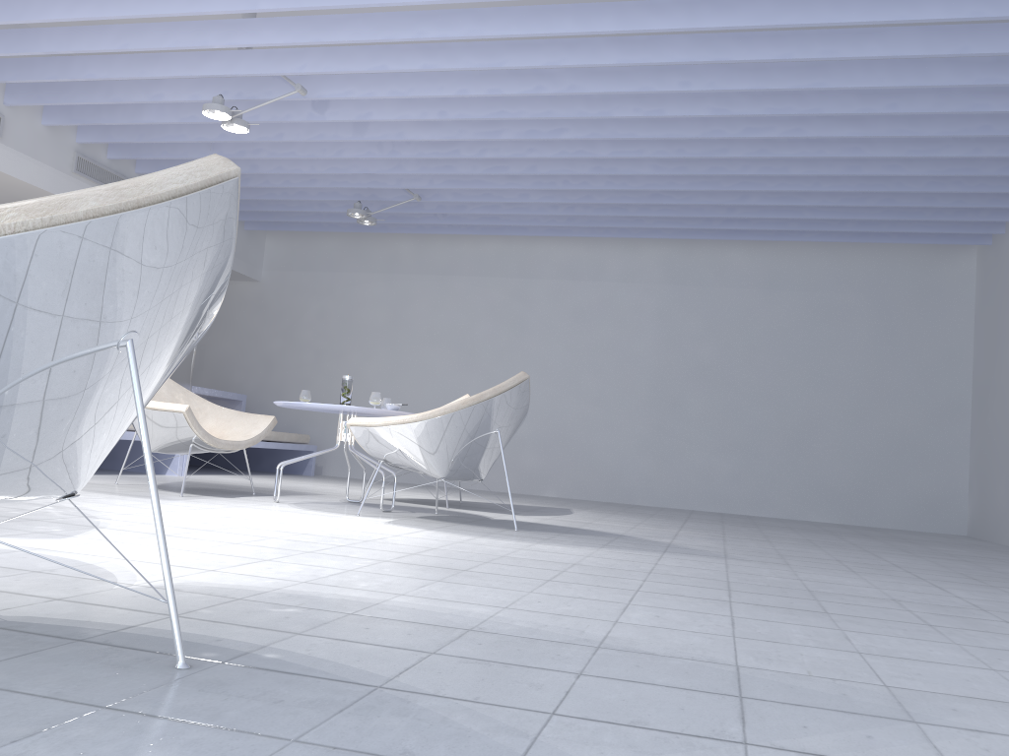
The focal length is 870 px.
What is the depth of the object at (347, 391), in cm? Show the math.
Endpoints: (347, 374), (345, 405)
Actual size ≈ 17.3 cm
Size in pixels = √((347 − 345)² + (405 − 374)²) = 31 px
Depth = focal length × actual size ÷ size in pixels = 870 × 17.3 ÷ 31 = 485.5 cm
